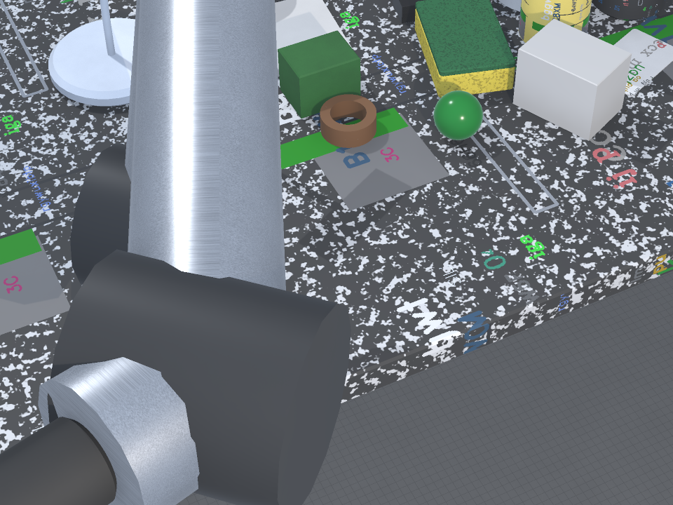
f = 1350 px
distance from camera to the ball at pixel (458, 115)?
around 115.0cm
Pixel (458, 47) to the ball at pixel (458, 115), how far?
around 9.7cm
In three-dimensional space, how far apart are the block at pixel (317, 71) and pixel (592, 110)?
around 23.8cm
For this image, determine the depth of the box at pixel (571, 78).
around 114.6cm
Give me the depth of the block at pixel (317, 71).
around 117.4cm
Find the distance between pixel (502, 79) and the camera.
around 121.4cm
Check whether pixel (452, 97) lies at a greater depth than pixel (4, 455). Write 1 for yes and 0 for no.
1
